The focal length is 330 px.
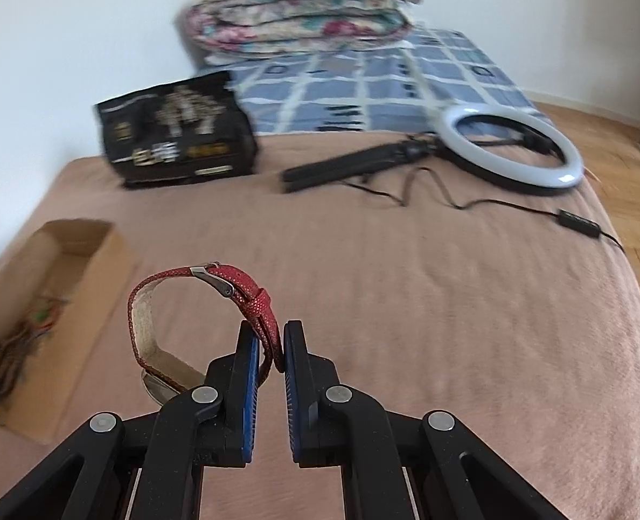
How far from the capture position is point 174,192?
0.442 metres

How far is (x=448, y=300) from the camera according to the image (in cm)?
28.4

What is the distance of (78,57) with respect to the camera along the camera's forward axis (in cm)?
50.5

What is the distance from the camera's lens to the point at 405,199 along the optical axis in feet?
1.243

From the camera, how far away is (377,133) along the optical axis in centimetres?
47.9

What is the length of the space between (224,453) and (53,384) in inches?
10.92

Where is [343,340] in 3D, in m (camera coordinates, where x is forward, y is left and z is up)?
(0.270, -0.020, -0.067)

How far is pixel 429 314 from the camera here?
276 mm

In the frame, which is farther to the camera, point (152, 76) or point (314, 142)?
point (152, 76)

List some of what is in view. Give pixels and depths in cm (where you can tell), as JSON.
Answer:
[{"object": "red watch", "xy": [245, 287]}, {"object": "ring light", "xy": [508, 145]}, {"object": "box", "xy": [100, 274], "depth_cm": 28.4}]

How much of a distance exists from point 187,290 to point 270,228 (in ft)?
0.375

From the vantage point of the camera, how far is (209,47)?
0.888 metres

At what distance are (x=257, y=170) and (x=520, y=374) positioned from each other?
1.323 ft

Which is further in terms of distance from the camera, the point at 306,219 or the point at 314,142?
the point at 314,142

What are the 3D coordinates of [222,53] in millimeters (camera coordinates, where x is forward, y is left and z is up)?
(910, 302, 686)

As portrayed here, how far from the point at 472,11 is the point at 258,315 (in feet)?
5.152

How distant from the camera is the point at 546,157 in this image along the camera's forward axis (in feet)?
1.348

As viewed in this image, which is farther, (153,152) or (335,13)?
(335,13)
